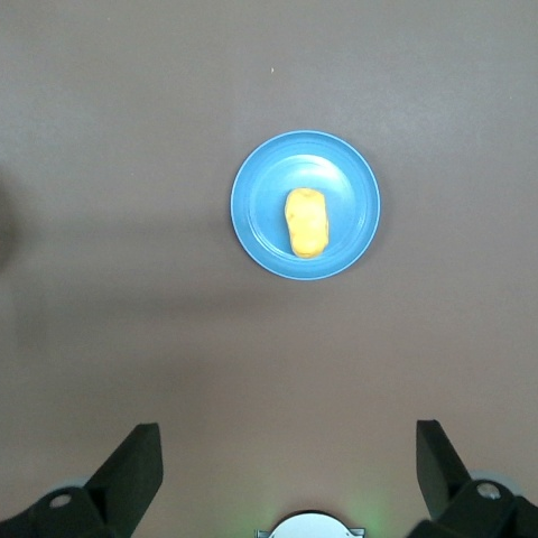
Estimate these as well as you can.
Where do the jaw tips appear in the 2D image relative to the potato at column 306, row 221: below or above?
Below
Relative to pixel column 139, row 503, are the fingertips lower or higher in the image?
Higher
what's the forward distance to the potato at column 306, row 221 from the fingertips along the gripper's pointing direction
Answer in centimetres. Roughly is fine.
Around 39 centimetres
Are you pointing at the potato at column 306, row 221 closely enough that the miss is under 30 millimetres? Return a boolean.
False
